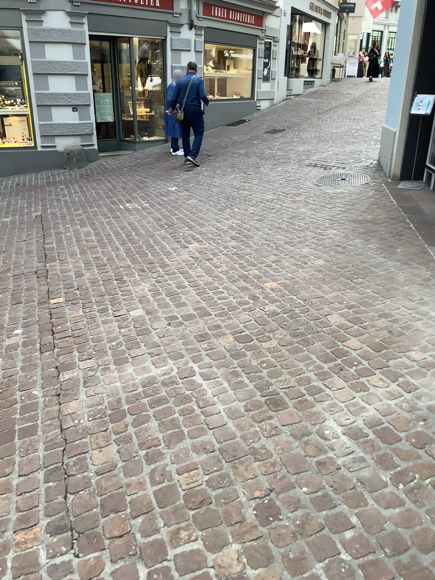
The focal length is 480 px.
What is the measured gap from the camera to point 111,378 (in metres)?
2.64

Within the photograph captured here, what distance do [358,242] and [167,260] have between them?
176 cm

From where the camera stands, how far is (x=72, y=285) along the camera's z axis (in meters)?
4.00

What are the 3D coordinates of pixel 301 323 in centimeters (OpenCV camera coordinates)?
(54, 26, 306)

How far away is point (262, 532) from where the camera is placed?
1.66 metres

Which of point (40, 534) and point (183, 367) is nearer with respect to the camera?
point (40, 534)

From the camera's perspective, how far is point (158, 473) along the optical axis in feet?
6.41

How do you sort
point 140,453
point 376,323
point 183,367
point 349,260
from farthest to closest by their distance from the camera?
1. point 349,260
2. point 376,323
3. point 183,367
4. point 140,453

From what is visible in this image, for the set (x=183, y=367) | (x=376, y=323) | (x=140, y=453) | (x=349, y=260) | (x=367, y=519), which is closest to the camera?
(x=367, y=519)

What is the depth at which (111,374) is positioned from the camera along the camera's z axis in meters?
2.69

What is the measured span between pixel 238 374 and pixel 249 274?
4.71ft

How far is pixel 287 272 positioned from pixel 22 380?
7.02 ft

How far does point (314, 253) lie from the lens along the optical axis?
166 inches

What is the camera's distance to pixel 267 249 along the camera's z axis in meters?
4.42

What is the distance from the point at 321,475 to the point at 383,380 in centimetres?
75

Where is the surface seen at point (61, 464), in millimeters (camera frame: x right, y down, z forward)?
(-664, 773, 2057)

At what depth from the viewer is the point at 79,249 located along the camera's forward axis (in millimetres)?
4879

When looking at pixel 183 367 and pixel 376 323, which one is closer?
pixel 183 367

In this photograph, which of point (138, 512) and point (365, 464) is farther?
point (365, 464)

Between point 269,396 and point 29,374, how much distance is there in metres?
1.40

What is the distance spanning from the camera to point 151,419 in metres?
2.28

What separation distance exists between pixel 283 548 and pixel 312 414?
714 millimetres

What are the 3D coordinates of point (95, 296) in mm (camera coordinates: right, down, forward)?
(-942, 102, 3734)
